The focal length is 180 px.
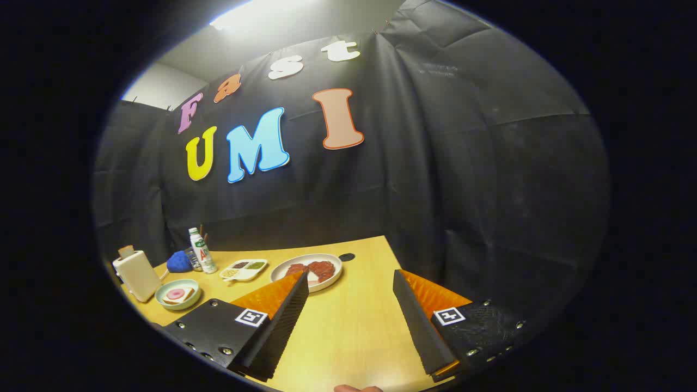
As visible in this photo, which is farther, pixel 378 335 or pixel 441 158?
pixel 441 158

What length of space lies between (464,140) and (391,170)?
0.298m

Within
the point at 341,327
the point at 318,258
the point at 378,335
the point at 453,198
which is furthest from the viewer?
the point at 453,198

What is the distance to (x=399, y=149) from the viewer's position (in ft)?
1.871

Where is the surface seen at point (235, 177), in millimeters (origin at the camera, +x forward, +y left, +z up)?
(625, 495, 122)

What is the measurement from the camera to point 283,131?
0.600 meters

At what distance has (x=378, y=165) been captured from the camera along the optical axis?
603mm

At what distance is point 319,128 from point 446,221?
0.592m

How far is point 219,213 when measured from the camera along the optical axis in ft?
2.154

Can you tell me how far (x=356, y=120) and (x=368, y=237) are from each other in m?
0.489

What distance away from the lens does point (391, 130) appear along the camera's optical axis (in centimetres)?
57.7

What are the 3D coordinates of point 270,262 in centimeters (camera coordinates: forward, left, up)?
(51.3, 27.2, -22.5)

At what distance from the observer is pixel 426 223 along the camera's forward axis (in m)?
0.573

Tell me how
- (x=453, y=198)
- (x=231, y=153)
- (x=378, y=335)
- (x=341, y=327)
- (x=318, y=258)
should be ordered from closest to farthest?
(x=378, y=335) < (x=341, y=327) < (x=318, y=258) < (x=453, y=198) < (x=231, y=153)

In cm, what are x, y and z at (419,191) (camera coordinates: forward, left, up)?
(56.3, -21.6, 4.5)

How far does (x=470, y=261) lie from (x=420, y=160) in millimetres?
469

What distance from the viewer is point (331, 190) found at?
62.0cm

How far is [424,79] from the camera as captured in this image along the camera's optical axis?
0.465 m

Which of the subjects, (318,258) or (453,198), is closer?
(318,258)

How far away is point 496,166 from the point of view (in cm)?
48.9

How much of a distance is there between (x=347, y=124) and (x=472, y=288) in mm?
901

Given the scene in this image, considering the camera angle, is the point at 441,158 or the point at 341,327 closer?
the point at 341,327

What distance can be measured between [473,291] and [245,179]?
3.578 feet
